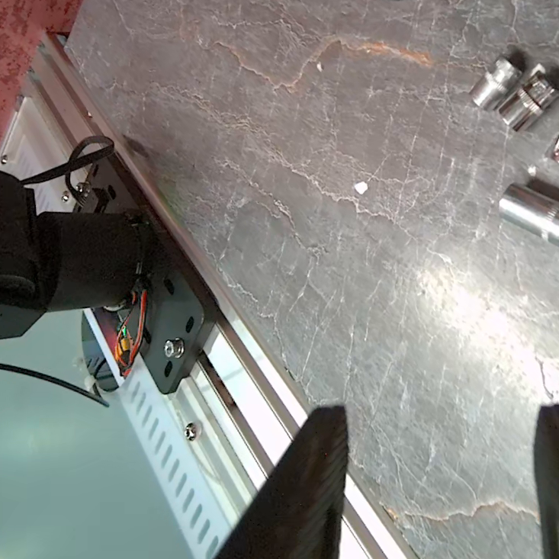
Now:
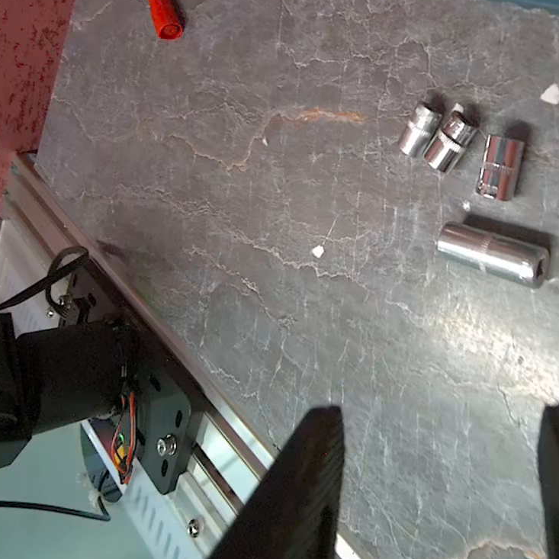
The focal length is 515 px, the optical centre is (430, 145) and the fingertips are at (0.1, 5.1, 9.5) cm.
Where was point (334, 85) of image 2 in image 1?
[405, 21]
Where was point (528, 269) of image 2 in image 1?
out of view
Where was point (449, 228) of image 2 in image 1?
[514, 189]
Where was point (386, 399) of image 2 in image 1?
[412, 346]
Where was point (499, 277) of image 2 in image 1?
out of view
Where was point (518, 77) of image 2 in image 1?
out of view
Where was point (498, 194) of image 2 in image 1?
out of view
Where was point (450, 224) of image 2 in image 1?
[514, 185]
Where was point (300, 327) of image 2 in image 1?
[330, 259]
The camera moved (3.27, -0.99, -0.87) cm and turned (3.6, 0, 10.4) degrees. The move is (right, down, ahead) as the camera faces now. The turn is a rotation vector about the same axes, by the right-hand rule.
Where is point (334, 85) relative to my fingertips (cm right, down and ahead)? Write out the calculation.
Same point in image 1: (405, 21)
Lens distortion: small
With the camera's turn undone = (405, 21) rotated by (-3.6, 0, -10.4) degrees = (387, 61)
Parallax in x = 387 - 334 = 53 px
Pixels from centre = 387 - 430 = -43 px
Depth = (focal length · move right - pixels from centre · move ahead) / parallax = (515 · 3.27 - (-43) · (-0.87)) / 53 = (1684.05 - 37.41) / 53 = 1646.64 / 53 = 31.1 cm
Right of the camera ≈ -5.8 cm
Down from the camera ≈ -3.4 cm
Offset = (right, down, depth) - fingertips = (-5.8, -3.4, 31.1) - (0.1, 5.1, 9.5) = (-5.9, -8.5, 21.6) cm
Between the fingers? no
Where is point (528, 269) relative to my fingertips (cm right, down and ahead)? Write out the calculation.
Same point in image 1: out of view, so can't triangulate
Depth ≈ 21.1 cm
Right of the camera ≈ 4.0 cm
Down from the camera ≈ 4.7 cm
Offset = (right, down, depth) - fingertips = (4.0, 4.7, 21.1) - (0.1, 5.1, 9.5) = (3.9, -0.4, 11.6) cm
Between the fingers? no
